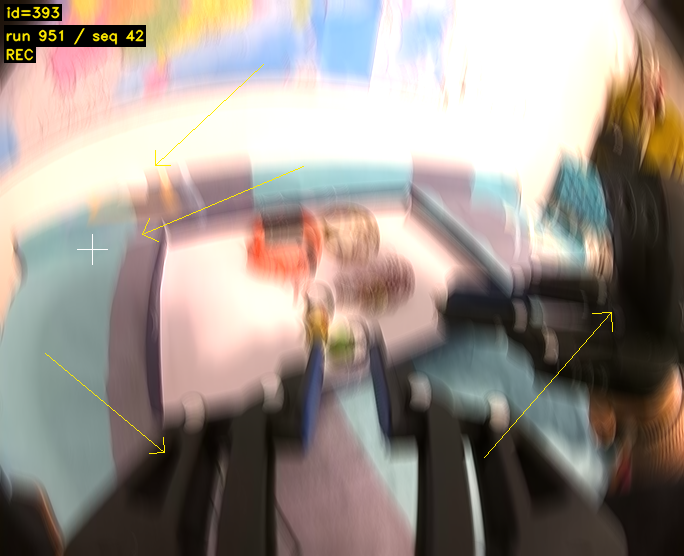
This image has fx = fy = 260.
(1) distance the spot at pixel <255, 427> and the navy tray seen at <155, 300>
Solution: ~0.155 m
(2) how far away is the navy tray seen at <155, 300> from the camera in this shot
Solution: ~0.161 m
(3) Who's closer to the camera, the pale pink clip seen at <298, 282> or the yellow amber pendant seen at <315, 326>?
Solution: the yellow amber pendant
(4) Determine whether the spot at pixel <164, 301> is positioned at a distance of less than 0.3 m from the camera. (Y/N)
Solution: Y
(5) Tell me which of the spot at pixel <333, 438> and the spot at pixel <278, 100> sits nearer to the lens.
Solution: the spot at pixel <333, 438>
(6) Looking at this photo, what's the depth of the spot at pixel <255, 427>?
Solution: ~0.063 m
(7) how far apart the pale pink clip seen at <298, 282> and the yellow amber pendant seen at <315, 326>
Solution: ~0.053 m
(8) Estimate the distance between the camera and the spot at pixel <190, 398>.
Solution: ~0.137 m
